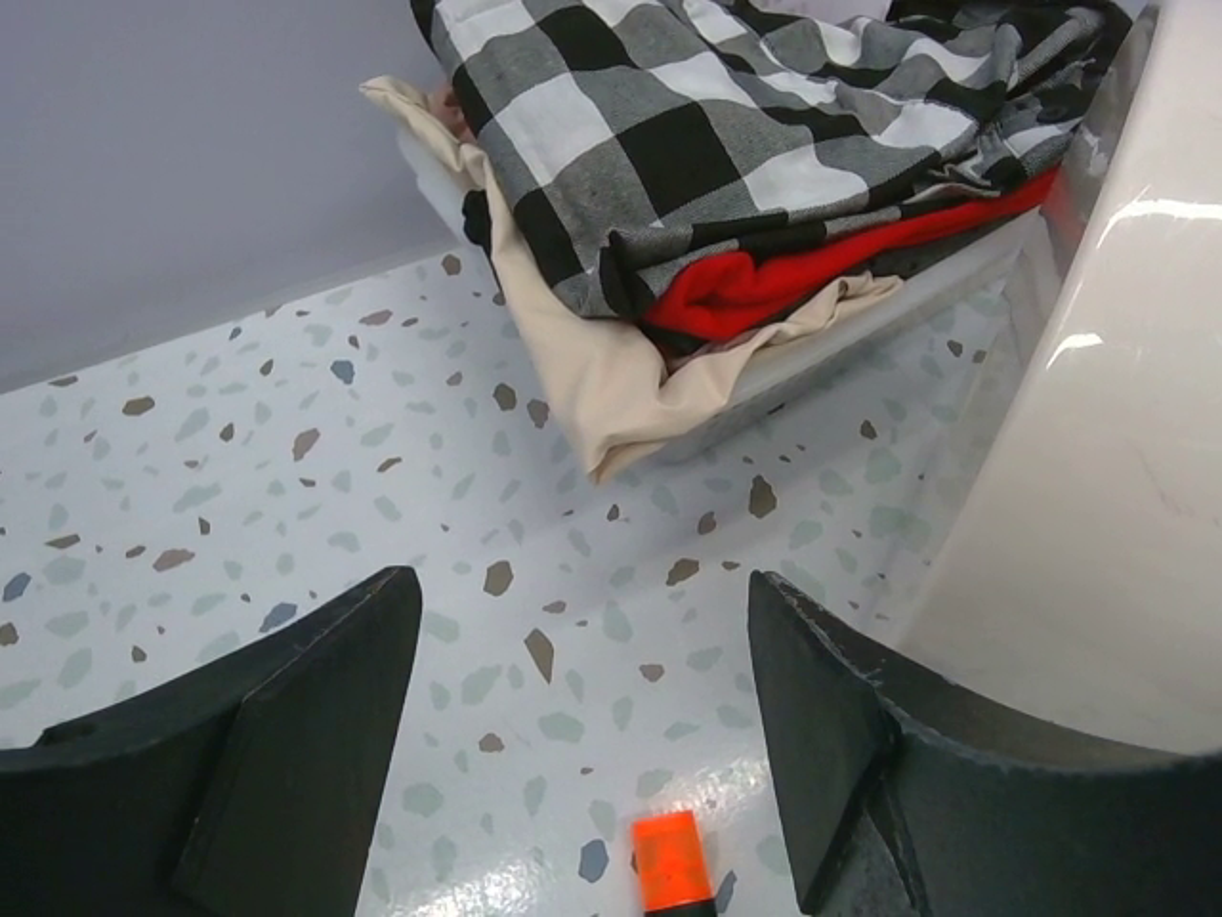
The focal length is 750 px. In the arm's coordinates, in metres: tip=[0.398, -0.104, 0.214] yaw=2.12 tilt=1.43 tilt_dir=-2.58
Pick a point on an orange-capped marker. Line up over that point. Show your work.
Orange-capped marker: pixel (676, 889)
Going straight down, the gripper lands at: (638, 783)
Error right in the picture ≈ 0.016 m
Error up in the picture ≈ -0.041 m
Picture right, in the arm's axes = (cos(yaw), sin(yaw)) = (cos(2.12), sin(2.12)) = (-0.522, 0.853)
Picture up, in the arm's axes = (-sin(yaw), cos(yaw)) = (-0.853, -0.522)
Move = error right · picture right + error up · picture up = 0.016 · (-0.522, 0.853) + (-0.041) · (-0.853, -0.522) = (0.027, 0.035) m
New position = tip + move = (0.398, -0.104) + (0.027, 0.035) = (0.425, -0.069) m
Length of the move = √(0.027² + 0.035²) = 0.044 m
Lined up before the move (within 0.02 m)? 0.044 ≥ 0.02, so no
